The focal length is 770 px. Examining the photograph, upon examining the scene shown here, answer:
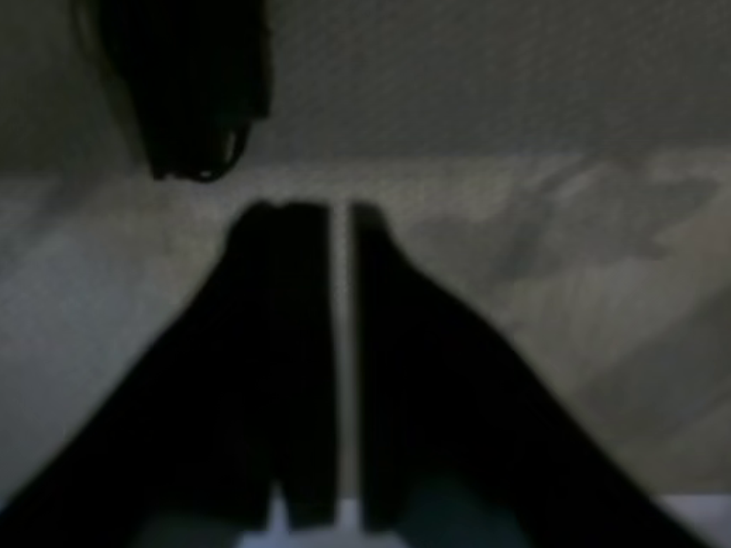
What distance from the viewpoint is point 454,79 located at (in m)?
0.647

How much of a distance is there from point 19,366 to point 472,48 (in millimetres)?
652

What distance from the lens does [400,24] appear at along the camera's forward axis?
2.004ft

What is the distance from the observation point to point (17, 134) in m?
0.691

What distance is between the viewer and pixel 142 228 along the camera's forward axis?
77.3 centimetres

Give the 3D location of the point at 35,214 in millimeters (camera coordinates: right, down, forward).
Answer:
(-327, -58, 755)

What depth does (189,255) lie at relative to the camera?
800 mm

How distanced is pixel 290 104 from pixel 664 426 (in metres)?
0.669

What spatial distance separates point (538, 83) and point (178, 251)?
1.278 ft

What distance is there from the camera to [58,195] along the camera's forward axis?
73.9 centimetres

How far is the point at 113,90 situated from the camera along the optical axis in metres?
0.662

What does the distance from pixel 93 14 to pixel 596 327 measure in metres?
0.599

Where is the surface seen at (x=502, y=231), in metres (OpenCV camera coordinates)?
(0.132, -0.040, 0.766)

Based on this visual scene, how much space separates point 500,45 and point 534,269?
25.9cm

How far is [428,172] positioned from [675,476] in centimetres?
67.6

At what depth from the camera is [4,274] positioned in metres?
0.810

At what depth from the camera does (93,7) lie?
0.609 m

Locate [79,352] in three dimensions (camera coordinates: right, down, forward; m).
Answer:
(-0.342, 0.095, 0.905)
